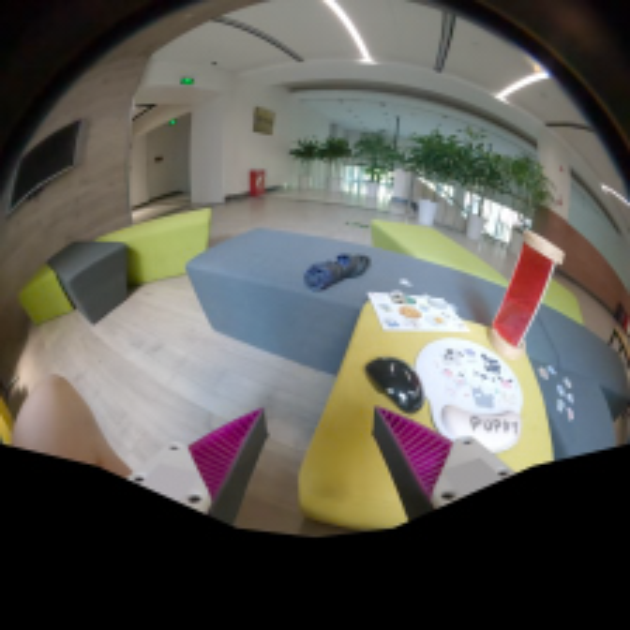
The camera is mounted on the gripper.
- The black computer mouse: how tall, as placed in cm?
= 2.4
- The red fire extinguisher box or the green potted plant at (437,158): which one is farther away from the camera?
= red fire extinguisher box
